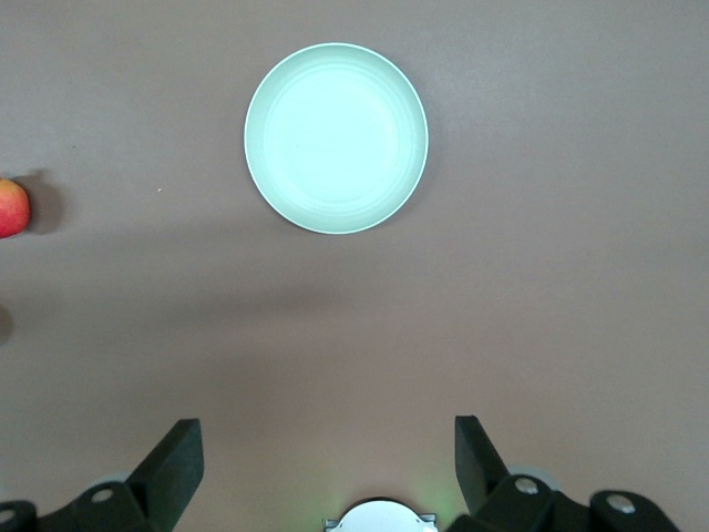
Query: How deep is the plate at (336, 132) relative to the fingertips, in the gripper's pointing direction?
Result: around 39.2 cm
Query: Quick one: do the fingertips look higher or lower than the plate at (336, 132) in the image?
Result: lower
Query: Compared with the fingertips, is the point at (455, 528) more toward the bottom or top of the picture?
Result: bottom
